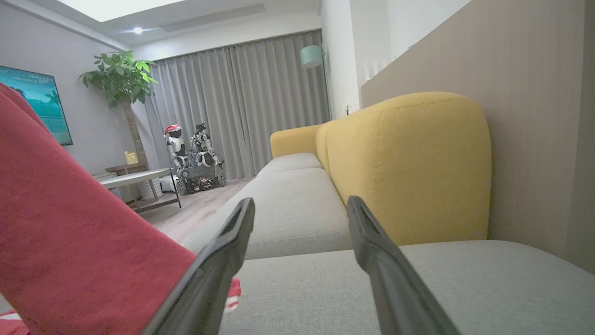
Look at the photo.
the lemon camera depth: No lemon in view
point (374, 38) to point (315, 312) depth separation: 54.1 inches
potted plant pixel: (121, 84)
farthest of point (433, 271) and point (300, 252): Point (300, 252)
